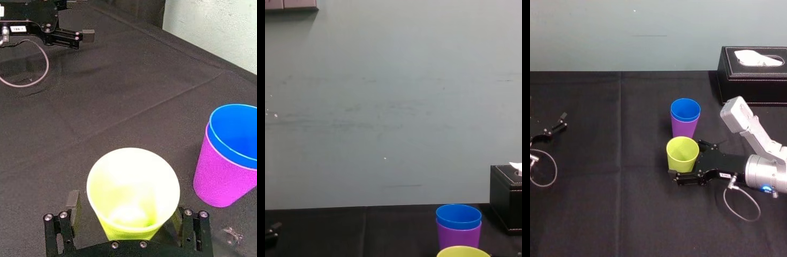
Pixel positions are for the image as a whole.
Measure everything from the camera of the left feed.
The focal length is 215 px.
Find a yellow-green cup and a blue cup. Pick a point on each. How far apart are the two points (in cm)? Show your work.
Yellow-green cup: at (133, 191), depth ≈ 18.5 cm
Blue cup: at (247, 134), depth ≈ 20.0 cm
Difference across the image ≈ 11.9 cm
Depth difference = 20.0 - 18.5 = 1.5 cm
Distance = sqrt(difference across the image^2 + depth difference^2) = sqrt(11.9^2 + 1.5^2) = 12.0 cm
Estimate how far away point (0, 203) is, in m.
0.225
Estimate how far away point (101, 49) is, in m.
0.474
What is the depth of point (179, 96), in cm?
35.2
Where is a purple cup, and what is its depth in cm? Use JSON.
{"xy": [222, 178], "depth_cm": 17.8}
